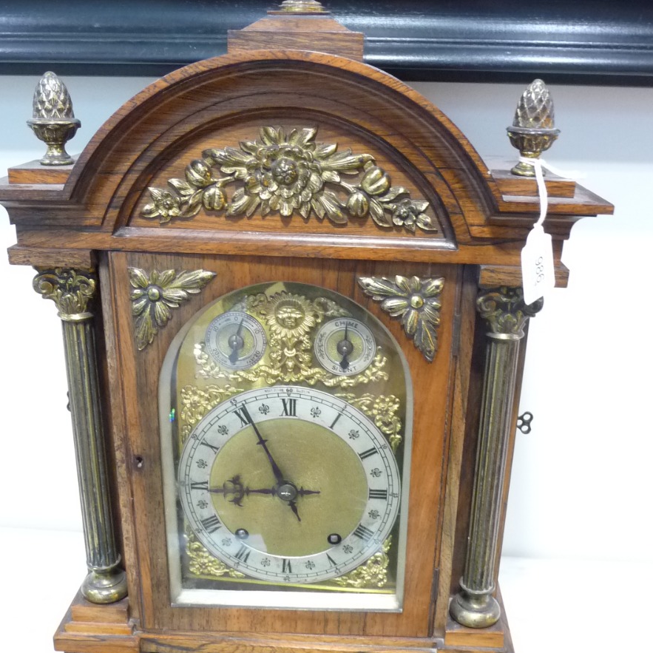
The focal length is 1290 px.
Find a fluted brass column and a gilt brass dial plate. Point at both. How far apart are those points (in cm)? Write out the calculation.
Fluted brass column: at (492, 452), depth ≈ 99.4 cm
Gilt brass dial plate: at (285, 452), depth ≈ 102.0 cm
Gap in the image plane ≈ 16.0 cm
Depth gap = 102.0 - 99.4 = 2.6 cm
Distance = √(gap in the image plane² + depth gap²) = √(16.0² + 2.6²) = 16.2 cm
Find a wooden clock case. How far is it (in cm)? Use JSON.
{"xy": [444, 447], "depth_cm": 99.6}
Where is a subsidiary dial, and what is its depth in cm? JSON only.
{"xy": [236, 340], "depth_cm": 98.4}
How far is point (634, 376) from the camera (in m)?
1.283
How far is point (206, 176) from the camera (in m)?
0.929
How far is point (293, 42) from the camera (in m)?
0.900
